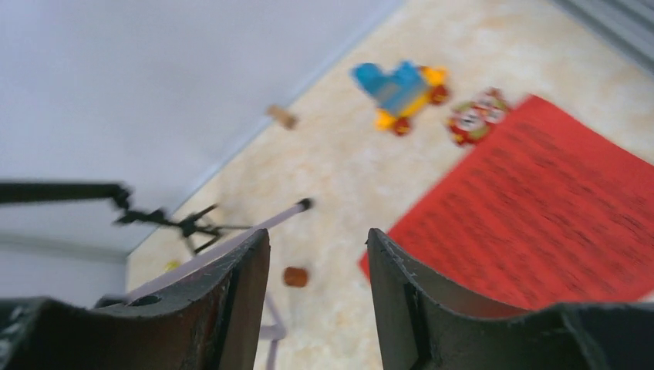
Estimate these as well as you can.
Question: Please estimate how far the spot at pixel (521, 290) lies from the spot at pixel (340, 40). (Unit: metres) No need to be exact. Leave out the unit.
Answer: 0.51

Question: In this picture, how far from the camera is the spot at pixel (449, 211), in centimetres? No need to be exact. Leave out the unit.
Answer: 40

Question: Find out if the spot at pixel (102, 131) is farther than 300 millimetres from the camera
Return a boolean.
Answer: True

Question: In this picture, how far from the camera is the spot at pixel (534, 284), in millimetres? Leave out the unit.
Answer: 323

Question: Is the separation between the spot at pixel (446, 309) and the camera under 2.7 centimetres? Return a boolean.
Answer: False

